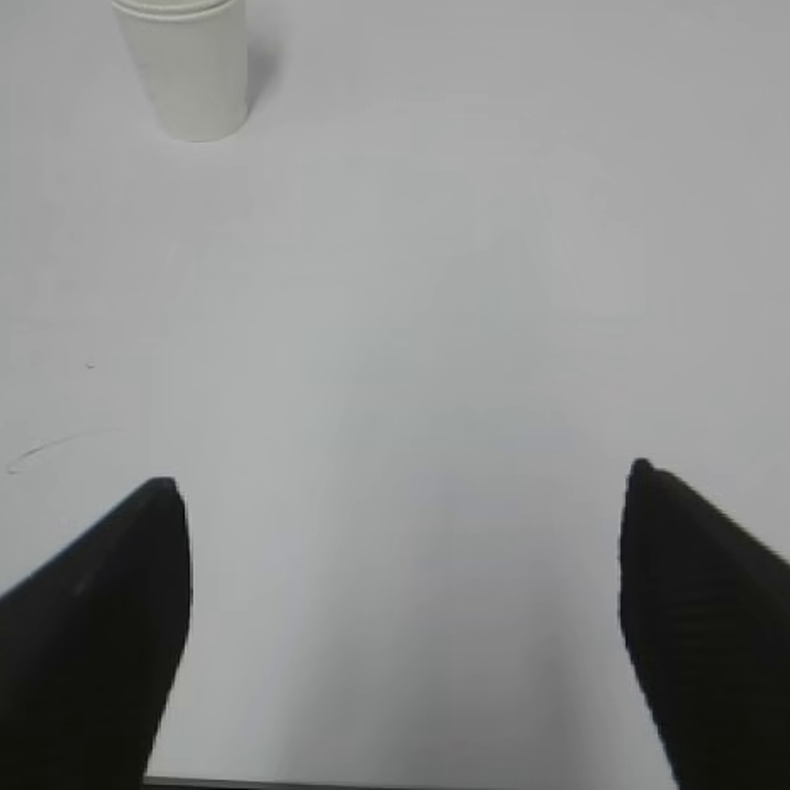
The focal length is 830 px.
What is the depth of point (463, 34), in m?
0.553
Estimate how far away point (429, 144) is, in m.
0.487
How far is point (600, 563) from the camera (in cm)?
34.1
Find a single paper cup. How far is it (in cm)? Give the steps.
Pixel: (187, 53)
Endpoints: (133, 59), (248, 59)
Apparent size = 248 - 133 = 115 px
Physical size ≈ 6.2 cm
Distance from the camera = focal length · physical size / apparent size = 830 · 6.2 / 115 = 44.7 cm
